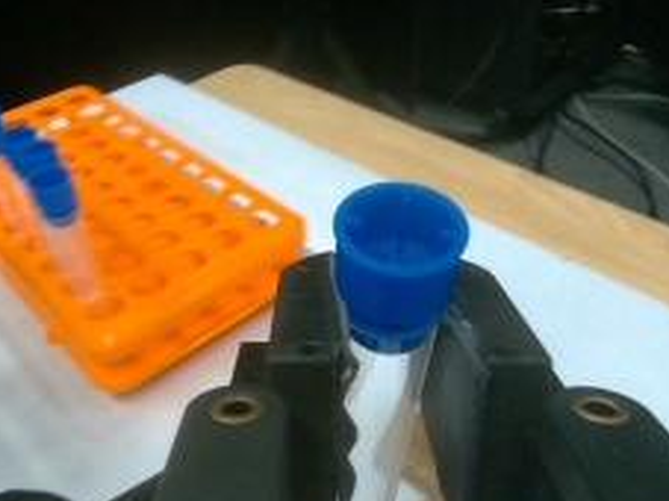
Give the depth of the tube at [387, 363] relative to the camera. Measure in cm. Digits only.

8.5

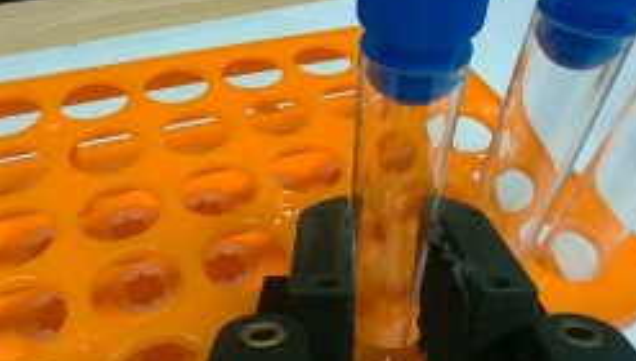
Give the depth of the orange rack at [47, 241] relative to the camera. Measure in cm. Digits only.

12.6

